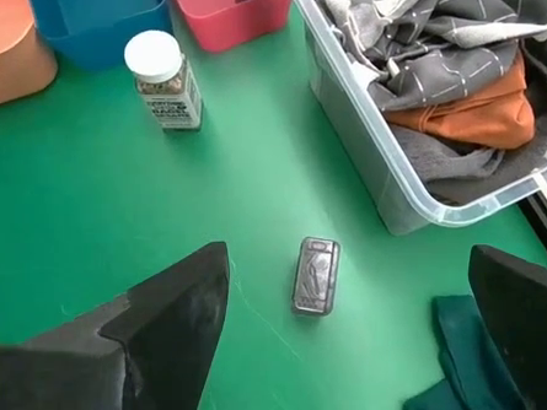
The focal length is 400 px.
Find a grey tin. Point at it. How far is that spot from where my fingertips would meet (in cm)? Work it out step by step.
Where the fingertips would meet: pixel (352, 259), depth: about 10.9 cm
Grey tin: pixel (316, 274), depth: about 30.9 cm
Ahead = object depth - fingertip depth = 30.9 - 10.9 = 20.0 cm
Right of the fingertips: about -0.9 cm
Down from the fingertips: about 4.5 cm
Total distance = sqrt(ahead^2 + right^2 + down^2) = sqrt(20.0^2 + (-0.9)^2 + 4.5^2) = 20.5 cm
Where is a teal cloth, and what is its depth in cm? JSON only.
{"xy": [471, 335], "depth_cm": 35.8}
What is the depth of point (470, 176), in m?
0.300
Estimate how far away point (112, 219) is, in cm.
39.7
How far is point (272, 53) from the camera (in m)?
0.475
